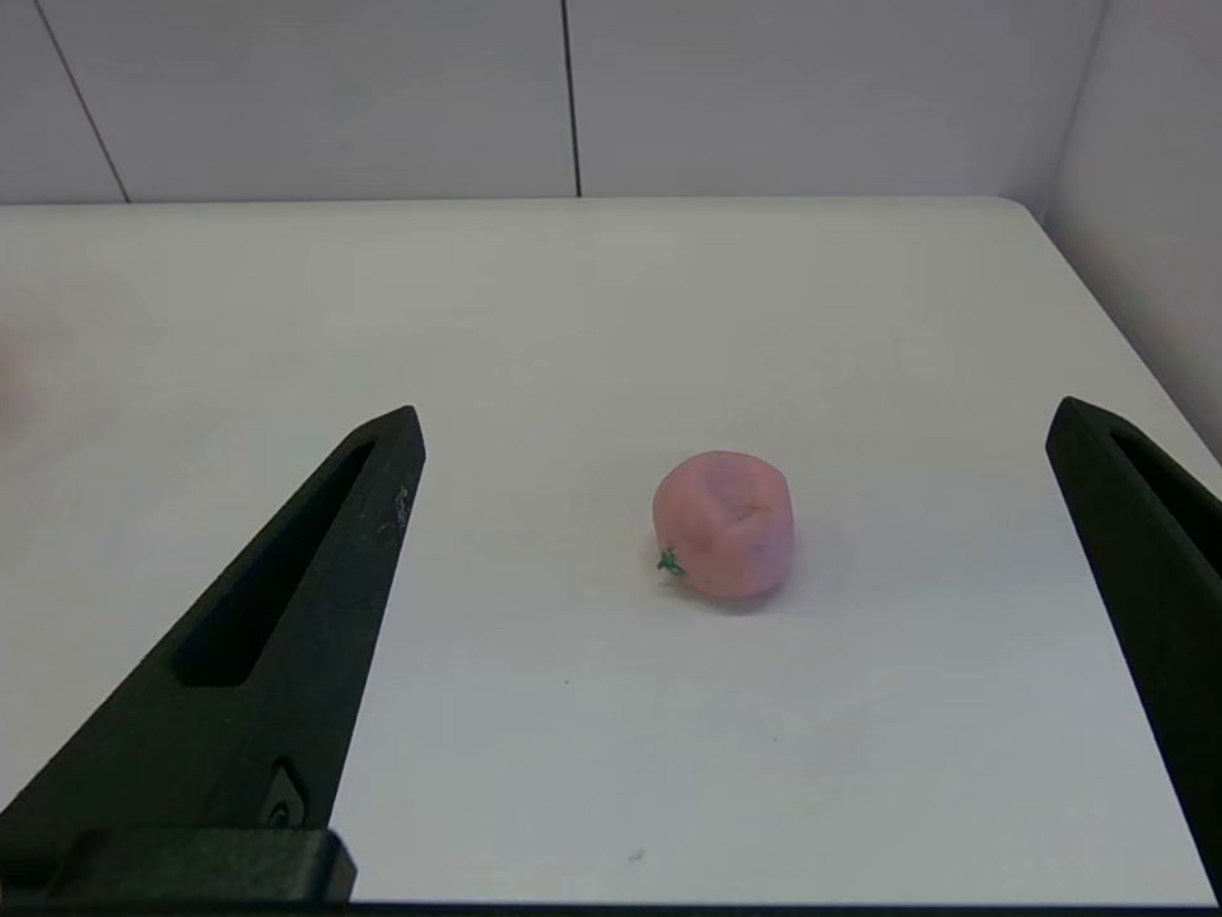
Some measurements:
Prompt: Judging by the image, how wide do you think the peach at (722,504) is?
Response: approx. 65 mm

